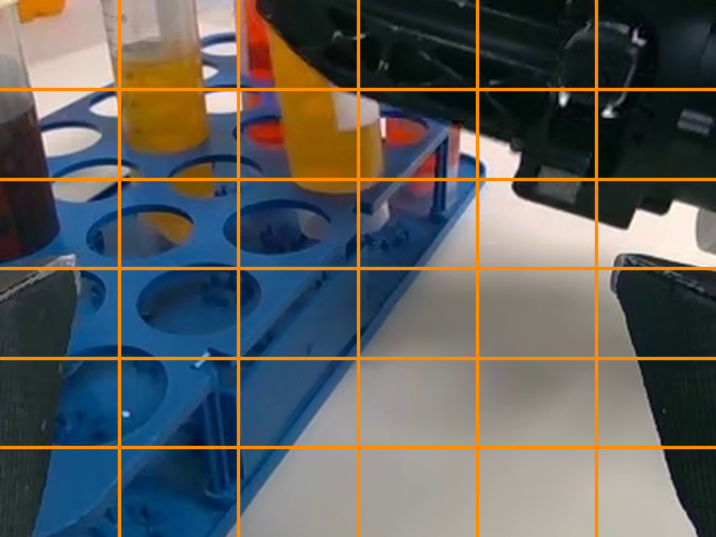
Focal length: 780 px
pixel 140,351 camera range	6.5 inches
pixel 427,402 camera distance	8.6 inches
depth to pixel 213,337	6.6 inches
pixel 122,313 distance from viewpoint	6.9 inches
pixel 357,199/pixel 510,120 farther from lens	Pixel 357,199
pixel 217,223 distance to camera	8.2 inches
